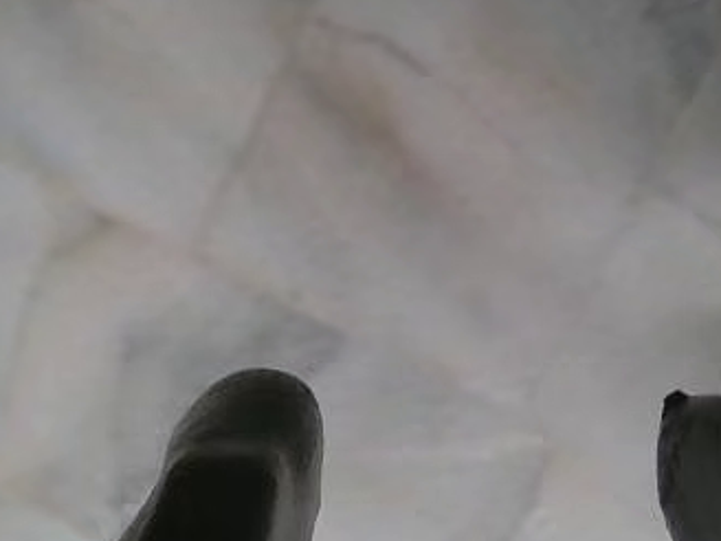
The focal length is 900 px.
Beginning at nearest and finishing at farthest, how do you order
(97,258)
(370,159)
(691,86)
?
1. (691,86)
2. (370,159)
3. (97,258)

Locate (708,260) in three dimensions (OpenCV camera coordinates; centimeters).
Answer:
(24.9, -0.8, 61.8)

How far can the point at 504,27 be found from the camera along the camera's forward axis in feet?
2.134

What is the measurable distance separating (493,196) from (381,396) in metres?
0.174

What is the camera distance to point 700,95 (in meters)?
0.618

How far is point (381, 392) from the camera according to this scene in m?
0.678

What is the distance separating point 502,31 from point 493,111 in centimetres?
5.7

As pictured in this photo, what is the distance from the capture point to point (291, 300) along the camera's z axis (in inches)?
27.34

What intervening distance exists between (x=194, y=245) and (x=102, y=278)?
0.090 meters

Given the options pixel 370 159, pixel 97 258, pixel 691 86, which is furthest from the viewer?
pixel 97 258

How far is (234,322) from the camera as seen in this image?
27.82 inches

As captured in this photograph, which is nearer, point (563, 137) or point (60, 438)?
point (563, 137)

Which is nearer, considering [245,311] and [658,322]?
[658,322]

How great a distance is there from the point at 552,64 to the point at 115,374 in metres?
0.426

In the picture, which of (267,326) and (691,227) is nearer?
(691,227)

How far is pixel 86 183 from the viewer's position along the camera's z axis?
748 mm

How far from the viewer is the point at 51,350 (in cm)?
76.3

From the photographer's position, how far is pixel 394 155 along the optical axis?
673 millimetres

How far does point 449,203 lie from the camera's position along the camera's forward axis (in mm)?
663

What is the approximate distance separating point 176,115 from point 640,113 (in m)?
0.357

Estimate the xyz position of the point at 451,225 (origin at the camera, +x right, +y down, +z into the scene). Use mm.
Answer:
(69, -34, 663)

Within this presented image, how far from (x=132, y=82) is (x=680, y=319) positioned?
46.5 centimetres

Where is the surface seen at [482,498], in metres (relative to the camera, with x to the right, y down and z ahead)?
(0.093, 0.172, 0.659)
